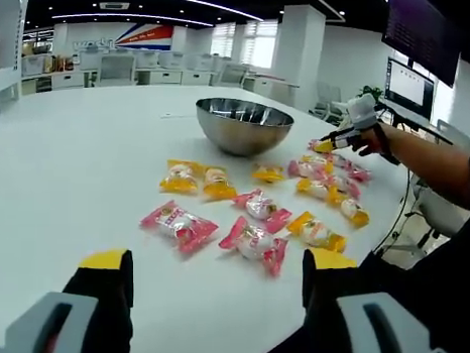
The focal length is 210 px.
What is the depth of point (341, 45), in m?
4.056
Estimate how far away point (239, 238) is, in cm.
20.4
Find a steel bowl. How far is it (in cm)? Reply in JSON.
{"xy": [244, 127], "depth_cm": 33.8}
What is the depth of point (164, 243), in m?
0.205
